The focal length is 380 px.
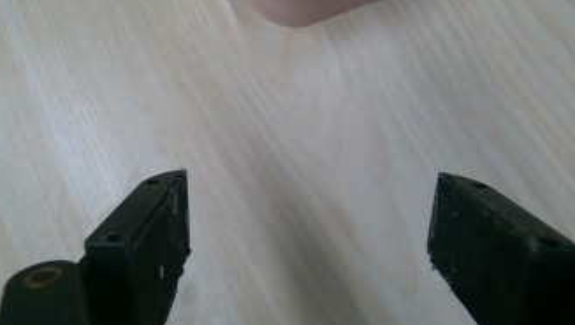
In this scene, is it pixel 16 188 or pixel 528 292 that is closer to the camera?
pixel 528 292

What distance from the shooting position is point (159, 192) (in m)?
0.081

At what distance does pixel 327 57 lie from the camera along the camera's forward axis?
0.160 metres

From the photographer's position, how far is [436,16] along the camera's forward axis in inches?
6.44

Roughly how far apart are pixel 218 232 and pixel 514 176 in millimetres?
119

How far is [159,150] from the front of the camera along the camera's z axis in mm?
154

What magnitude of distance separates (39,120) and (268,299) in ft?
0.391

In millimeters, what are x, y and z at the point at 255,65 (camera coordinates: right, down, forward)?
(-13, -40, 159)

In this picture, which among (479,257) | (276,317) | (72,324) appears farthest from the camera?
(276,317)

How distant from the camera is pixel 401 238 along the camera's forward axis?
0.151m

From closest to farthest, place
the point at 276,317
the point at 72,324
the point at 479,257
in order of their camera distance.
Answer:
the point at 72,324, the point at 479,257, the point at 276,317

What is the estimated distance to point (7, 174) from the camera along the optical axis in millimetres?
151

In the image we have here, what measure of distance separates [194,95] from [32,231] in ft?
0.278

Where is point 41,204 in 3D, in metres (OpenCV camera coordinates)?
(-0.100, 0.017, 0.150)

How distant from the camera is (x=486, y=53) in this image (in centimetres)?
16.2

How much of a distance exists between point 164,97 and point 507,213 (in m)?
0.130

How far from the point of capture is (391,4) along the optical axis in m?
0.164

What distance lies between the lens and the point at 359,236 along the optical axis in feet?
0.493

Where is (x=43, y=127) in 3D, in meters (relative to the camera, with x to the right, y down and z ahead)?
(-0.102, -0.015, 0.154)

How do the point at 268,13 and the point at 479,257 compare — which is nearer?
the point at 479,257

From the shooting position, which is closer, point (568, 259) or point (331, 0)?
point (568, 259)

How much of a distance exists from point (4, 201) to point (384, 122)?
0.517 feet

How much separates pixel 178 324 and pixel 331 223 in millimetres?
71
